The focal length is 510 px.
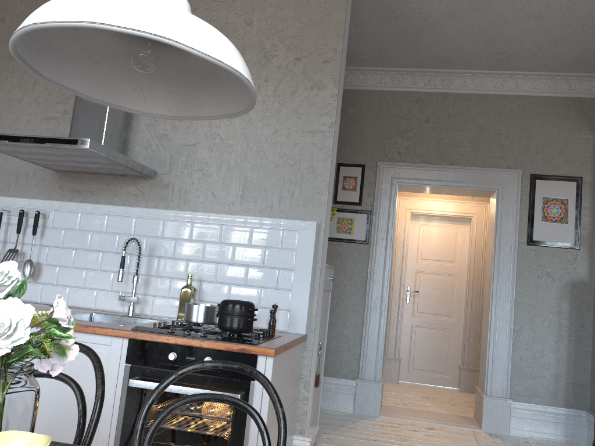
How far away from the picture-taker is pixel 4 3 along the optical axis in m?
3.66

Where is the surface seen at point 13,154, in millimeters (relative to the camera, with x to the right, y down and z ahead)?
(-1760, -393, 2959)

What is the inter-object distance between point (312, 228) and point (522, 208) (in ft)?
8.63

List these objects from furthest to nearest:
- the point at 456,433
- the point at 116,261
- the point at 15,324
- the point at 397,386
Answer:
the point at 397,386, the point at 456,433, the point at 116,261, the point at 15,324

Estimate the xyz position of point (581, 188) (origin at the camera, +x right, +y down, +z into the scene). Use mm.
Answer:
(2412, -319, 4745)

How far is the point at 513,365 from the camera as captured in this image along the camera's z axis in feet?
15.3

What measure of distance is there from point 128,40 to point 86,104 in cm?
254

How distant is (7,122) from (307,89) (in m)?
2.09

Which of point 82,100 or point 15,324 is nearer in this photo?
point 15,324

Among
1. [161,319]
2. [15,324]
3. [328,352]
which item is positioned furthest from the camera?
[328,352]

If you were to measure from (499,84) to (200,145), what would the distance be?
3.14 metres

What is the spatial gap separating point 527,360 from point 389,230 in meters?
1.72

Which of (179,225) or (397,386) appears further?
(397,386)

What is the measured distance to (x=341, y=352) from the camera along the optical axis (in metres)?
4.90

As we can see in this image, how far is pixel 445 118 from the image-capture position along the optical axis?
5.04 m

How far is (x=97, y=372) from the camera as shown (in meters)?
1.43

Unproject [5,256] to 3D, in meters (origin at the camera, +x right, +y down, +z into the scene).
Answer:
(-1.98, 0.21, 3.24)

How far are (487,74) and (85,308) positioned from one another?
158 inches

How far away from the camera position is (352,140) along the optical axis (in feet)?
16.9

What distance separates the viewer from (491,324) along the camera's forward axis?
471 centimetres

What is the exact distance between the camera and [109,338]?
2.41 m

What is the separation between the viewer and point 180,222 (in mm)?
3183

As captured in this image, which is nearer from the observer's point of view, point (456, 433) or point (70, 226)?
point (70, 226)
